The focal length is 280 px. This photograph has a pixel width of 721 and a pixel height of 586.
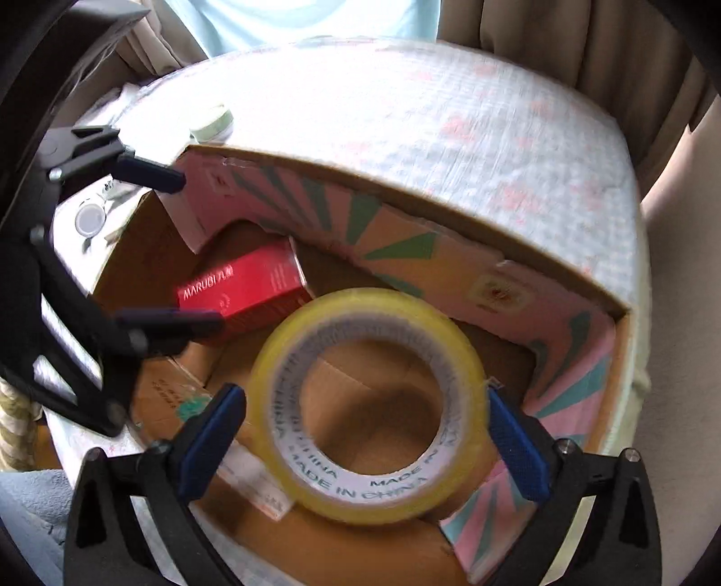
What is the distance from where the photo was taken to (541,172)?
0.216 metres

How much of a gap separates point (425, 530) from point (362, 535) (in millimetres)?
46

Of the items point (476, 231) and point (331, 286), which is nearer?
point (476, 231)

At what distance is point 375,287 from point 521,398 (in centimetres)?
13.0

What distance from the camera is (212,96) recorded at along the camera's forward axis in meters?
0.374

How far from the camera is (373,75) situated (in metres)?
0.302

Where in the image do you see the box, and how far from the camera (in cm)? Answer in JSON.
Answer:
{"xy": [405, 199], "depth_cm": 11.0}

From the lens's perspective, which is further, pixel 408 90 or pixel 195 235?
pixel 408 90

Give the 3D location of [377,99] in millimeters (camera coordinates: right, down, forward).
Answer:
(21, -265, 279)

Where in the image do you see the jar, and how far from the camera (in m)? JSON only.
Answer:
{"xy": [211, 122], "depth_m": 0.277}

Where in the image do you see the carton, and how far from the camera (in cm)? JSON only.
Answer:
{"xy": [243, 289], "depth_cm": 17.6}

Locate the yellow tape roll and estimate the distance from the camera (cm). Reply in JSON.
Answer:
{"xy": [369, 492], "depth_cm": 10.2}

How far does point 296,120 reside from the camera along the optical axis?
28.8cm

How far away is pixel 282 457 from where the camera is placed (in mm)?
104

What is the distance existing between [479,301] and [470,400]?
0.061 metres

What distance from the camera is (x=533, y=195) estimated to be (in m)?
0.210

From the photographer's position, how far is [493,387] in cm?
9.9

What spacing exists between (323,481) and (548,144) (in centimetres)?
37.6

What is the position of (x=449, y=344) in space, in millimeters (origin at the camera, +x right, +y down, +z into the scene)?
(36, 15, 107)

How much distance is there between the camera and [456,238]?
110 millimetres

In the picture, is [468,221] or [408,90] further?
[408,90]
